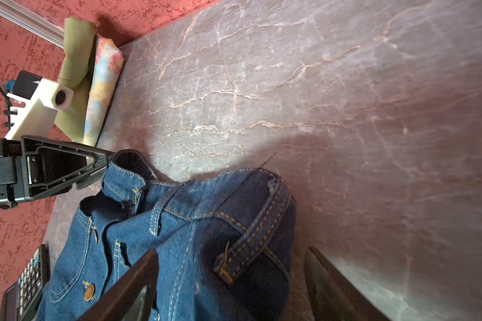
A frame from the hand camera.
[request] how far is the denim away from the gripper tips
[centimeters] Round it.
[reply] 2 centimetres away.
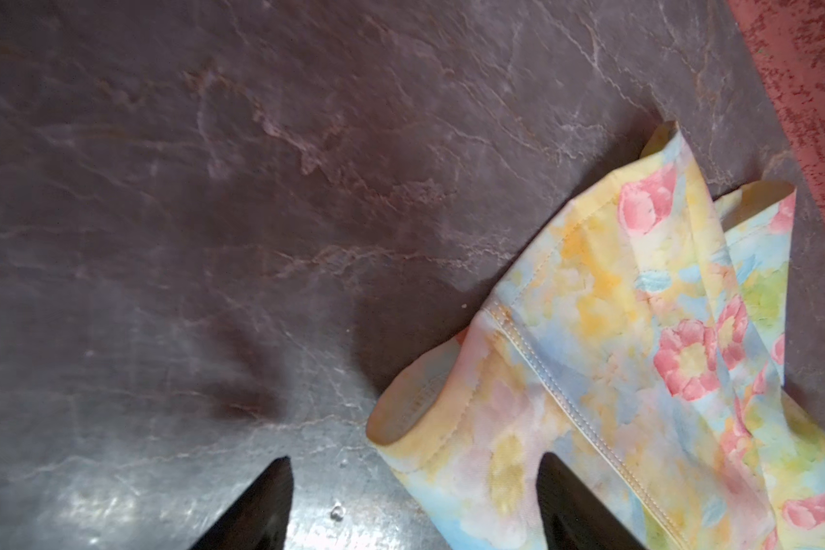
[request] how far is the cloth @ <616, 359> away from the gripper tips
[centimeters] Round it.
[reply] 13 centimetres away.
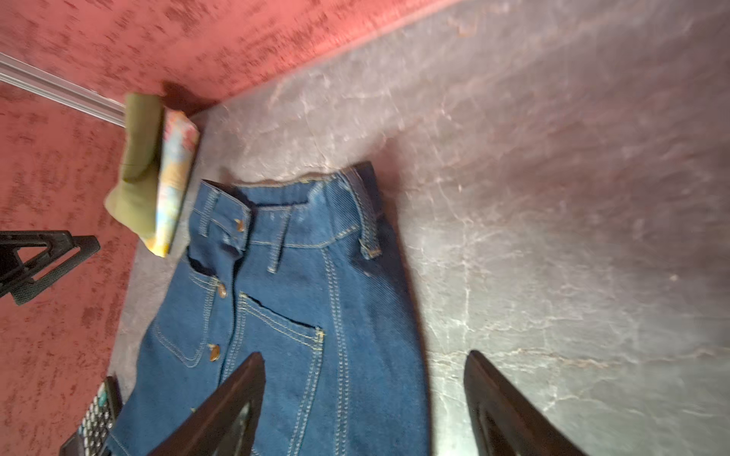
[request] how far is the denim away from the gripper tips
[centimeters] Round it.
[reply] 18 centimetres away.
